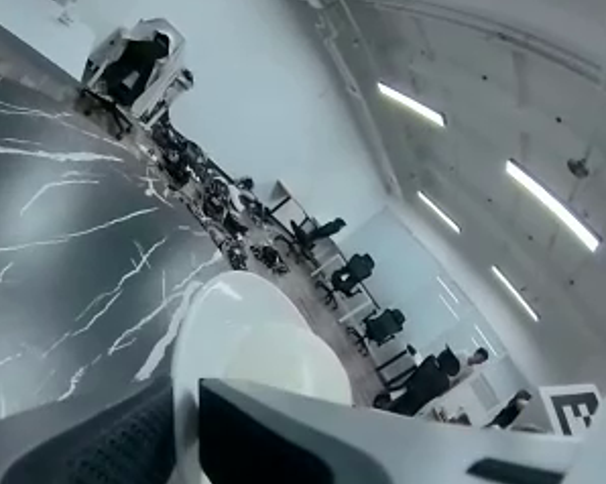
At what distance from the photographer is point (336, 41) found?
4.231m

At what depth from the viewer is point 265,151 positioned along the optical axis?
527.9cm

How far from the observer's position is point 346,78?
4.789 meters

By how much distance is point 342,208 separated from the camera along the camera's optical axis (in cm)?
737.0

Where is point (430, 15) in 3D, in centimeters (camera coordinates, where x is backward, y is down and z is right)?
(-299.3, -235.6, 155.0)

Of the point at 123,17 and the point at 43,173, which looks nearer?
the point at 43,173

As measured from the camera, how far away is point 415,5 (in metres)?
3.034

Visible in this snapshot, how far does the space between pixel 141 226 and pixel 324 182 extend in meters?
6.207

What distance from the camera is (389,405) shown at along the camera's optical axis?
2.640m

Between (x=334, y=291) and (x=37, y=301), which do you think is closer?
(x=37, y=301)

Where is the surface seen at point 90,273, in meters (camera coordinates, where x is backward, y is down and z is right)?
(-0.288, 0.039, -0.236)

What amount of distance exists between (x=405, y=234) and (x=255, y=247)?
3.968 meters

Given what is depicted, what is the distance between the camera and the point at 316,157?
19.559 feet

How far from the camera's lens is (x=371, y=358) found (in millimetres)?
5999

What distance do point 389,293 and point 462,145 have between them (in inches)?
118.25

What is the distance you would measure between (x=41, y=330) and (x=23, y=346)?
0.085ft

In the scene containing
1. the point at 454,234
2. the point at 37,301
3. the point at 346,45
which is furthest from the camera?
the point at 454,234
